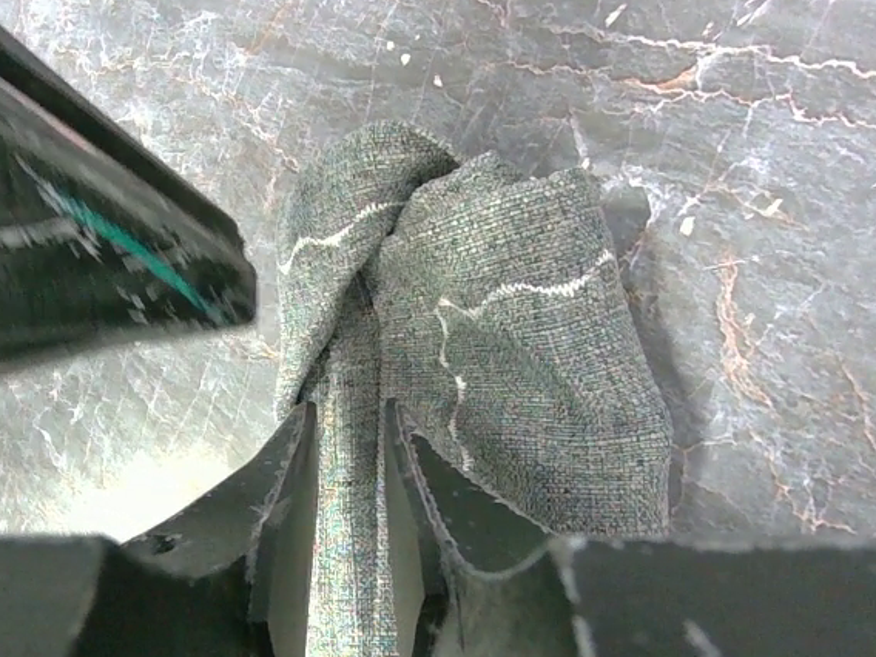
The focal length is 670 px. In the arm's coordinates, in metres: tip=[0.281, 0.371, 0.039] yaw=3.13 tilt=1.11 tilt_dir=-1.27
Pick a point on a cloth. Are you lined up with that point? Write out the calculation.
Cloth: at (454, 310)
Going straight down, the gripper lands at: (413, 420)
Error right in the image: about 0.022 m
Error up in the image: about 0.023 m
Image right, in the arm's axes = (cos(yaw), sin(yaw)) = (cos(3.13), sin(3.13)) = (-1.000, 0.012)
Image up, in the arm's axes = (-sin(yaw), cos(yaw)) = (-0.012, -1.000)
Move = error right * image right + error up * image up = 0.022 * (-1.000, 0.012) + 0.023 * (-0.012, -1.000) = (-0.022, -0.023) m
Goal = tip + move = (0.281, 0.371) + (-0.022, -0.023) = (0.259, 0.348) m
Length of the move = sqrt((-0.022)^2 + (-0.023)^2) = 0.032 m
Lined up (within 0.02 m)? 0.032 >= 0.02, so no
